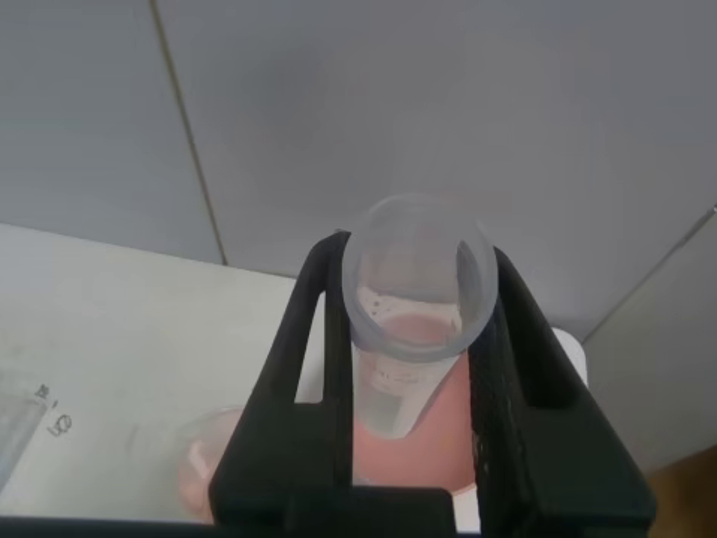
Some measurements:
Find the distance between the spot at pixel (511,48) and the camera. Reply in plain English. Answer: The camera sees the spot at pixel (511,48) at a depth of 0.281 metres.
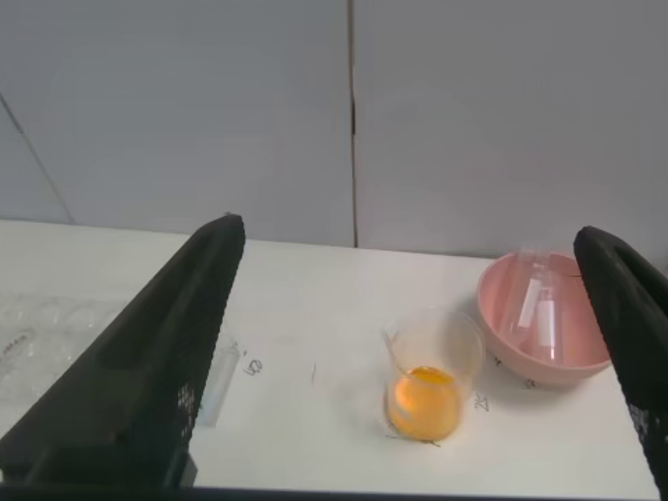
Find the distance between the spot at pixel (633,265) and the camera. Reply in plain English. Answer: The camera sees the spot at pixel (633,265) at a depth of 0.097 metres.
